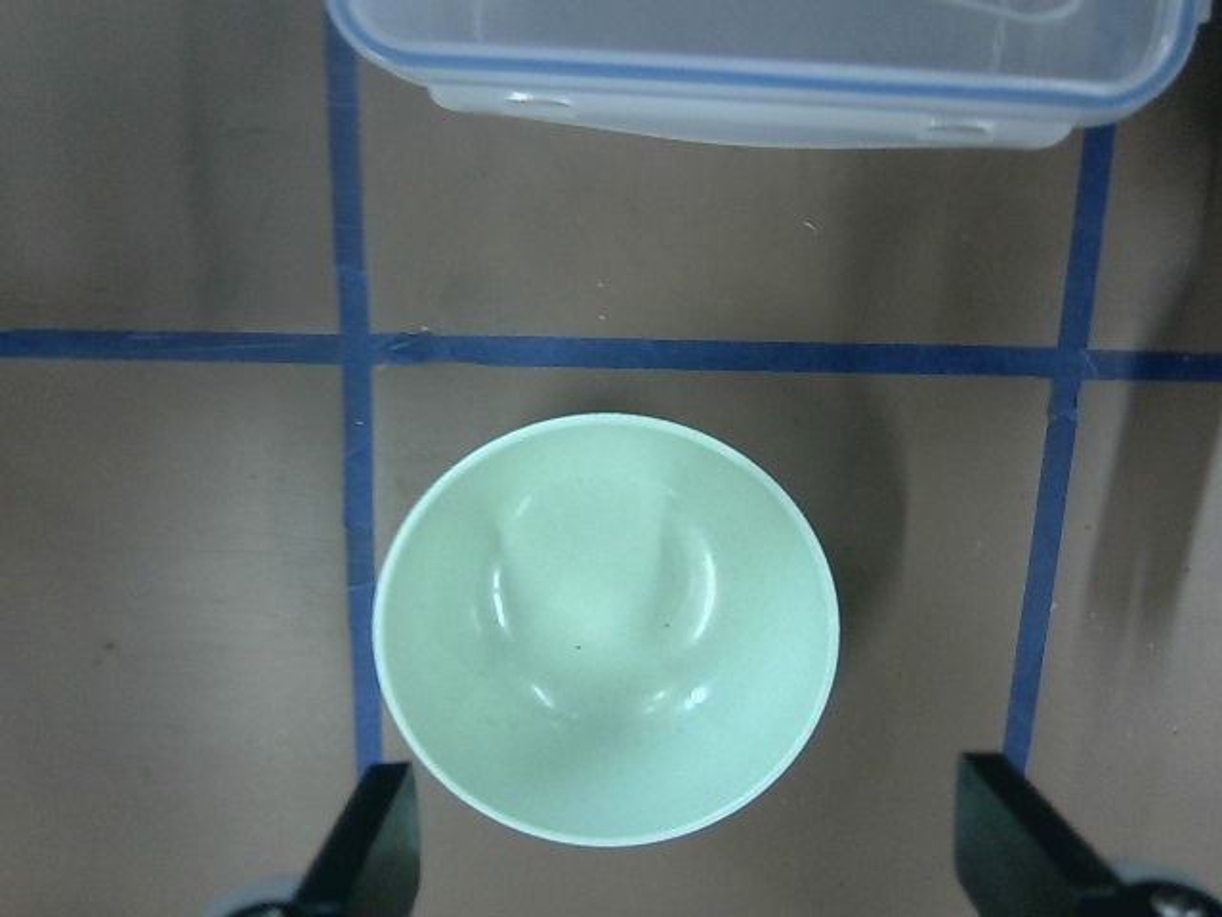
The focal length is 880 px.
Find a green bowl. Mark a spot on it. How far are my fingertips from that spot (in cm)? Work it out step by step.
Where the fingertips would meet: at (682, 784), depth ≈ 16.0 cm
Green bowl: at (608, 627), depth ≈ 31.0 cm
Forward = object depth - fingertip depth = 31.0 - 16.0 = 15.0 cm
Right of the fingertips ≈ -1.6 cm
Down from the fingertips ≈ 0.1 cm
Distance = √(forward² + right² + down²) = √(15.0² + (-1.6)² + 0.1²) = 15.1 cm
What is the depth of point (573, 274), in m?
0.288
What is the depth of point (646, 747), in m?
0.297
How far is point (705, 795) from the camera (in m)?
0.273
